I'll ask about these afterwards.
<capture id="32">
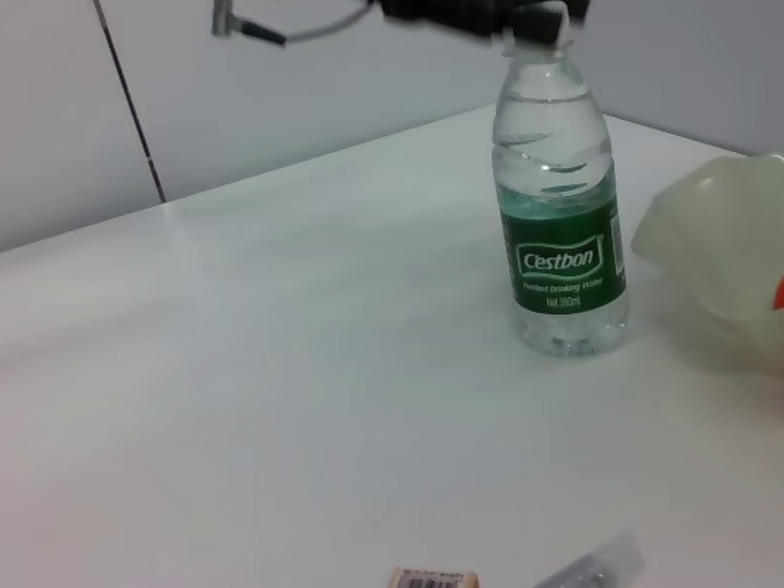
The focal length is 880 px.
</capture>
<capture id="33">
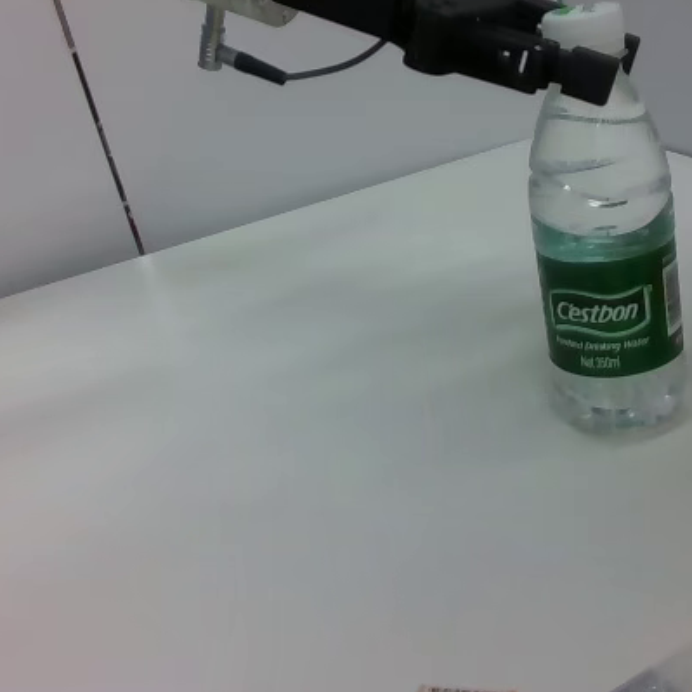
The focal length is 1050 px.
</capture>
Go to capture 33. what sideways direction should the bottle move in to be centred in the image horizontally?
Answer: Left
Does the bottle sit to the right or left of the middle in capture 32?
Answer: Right
